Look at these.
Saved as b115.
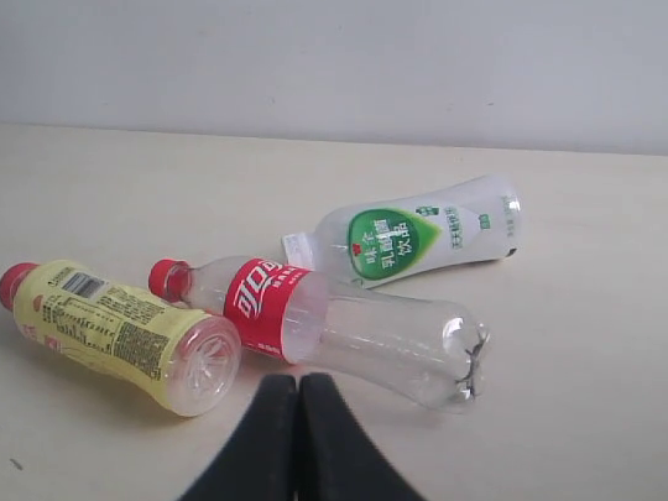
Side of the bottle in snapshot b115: left.
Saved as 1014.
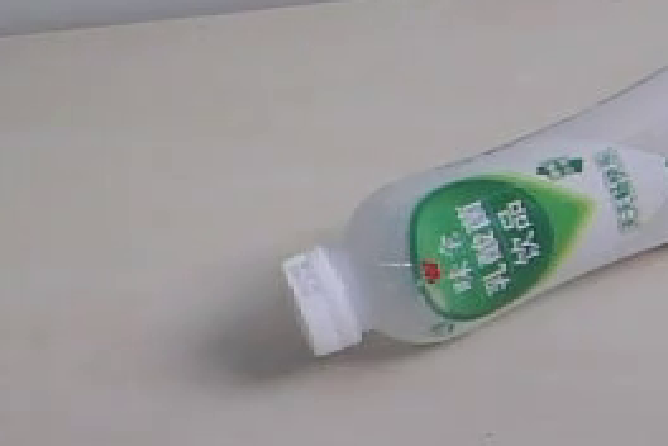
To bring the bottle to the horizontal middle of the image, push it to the left.
